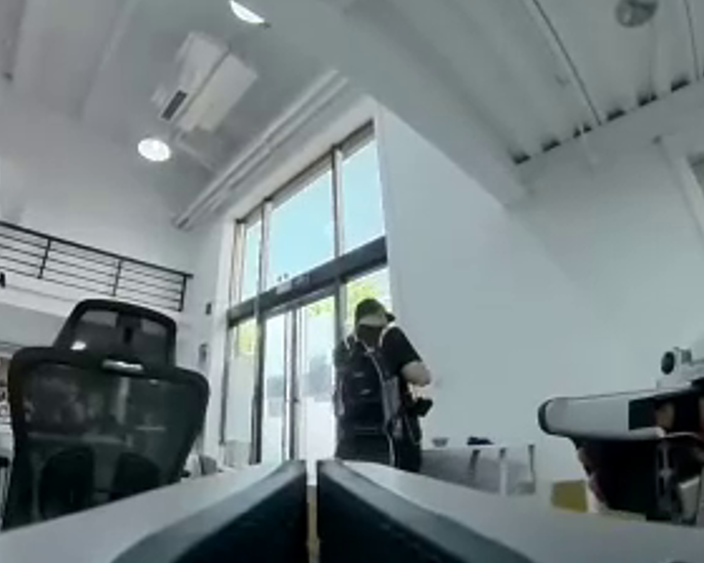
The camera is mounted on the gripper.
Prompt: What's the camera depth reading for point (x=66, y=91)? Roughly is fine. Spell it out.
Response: four hundred seventy-eight centimetres

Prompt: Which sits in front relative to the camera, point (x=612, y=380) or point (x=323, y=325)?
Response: point (x=612, y=380)

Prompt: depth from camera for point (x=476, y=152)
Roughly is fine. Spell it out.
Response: two hundred twenty-one centimetres

